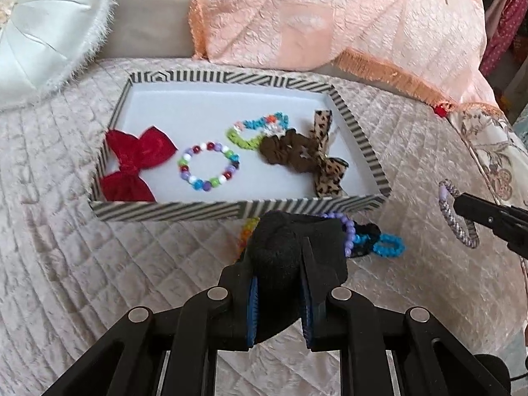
<question>Seen from the wrist camera, is moving the red bow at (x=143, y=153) toward the brown scrunchie a move to the right or to the left?</question>
<answer>right</answer>
<question>From this view, does the brown scrunchie appear narrower than 0.8 in? Return a boolean.</question>
<answer>False</answer>
<question>In camera terms, the target is the striped white tray at (x=187, y=111): what left/right, up/down and forward/back move should the red bow at (x=143, y=153) make to get there? Answer in inches. Round it. Positive means right and down and forward.</question>
<answer>1, -3, 3</answer>
